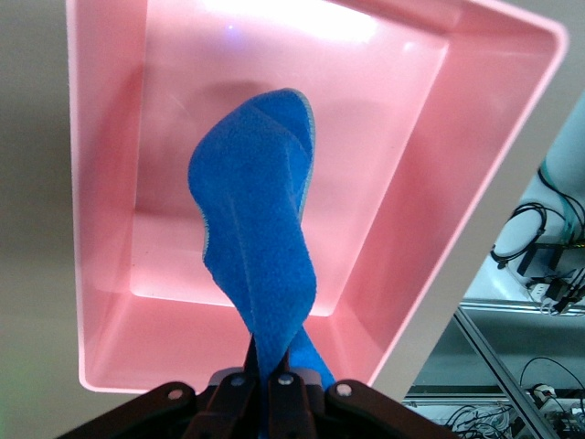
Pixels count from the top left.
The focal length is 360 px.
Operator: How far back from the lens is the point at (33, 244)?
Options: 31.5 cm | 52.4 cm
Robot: 31.5 cm
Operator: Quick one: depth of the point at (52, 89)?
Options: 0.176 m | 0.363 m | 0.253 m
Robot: 0.253 m
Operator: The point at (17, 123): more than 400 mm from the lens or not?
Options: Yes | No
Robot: No
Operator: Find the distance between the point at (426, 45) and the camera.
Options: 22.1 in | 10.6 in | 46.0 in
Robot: 10.6 in
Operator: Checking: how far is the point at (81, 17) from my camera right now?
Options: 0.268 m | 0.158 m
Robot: 0.158 m
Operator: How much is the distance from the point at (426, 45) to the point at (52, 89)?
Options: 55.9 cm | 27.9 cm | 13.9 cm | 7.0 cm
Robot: 27.9 cm
